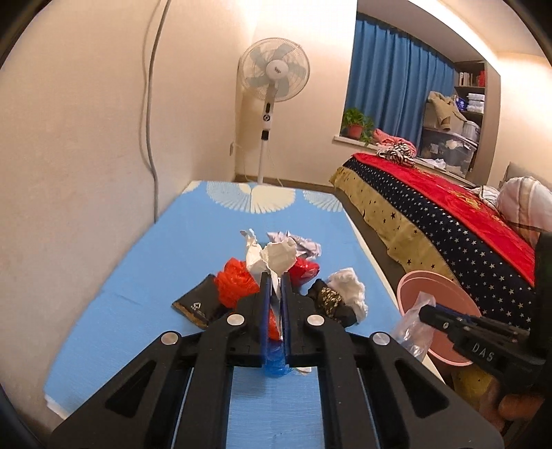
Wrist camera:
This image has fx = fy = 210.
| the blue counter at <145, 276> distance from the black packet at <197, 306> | 0.105m |
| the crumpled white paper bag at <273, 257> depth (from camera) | 0.142m |
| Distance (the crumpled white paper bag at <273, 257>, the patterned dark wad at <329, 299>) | 0.149m |
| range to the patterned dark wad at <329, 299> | 0.253m |
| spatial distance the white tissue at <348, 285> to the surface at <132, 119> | 0.435m |
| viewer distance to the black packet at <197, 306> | 0.249m |
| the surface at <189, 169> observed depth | 0.616m |
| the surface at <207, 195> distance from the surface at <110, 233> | 0.330m |
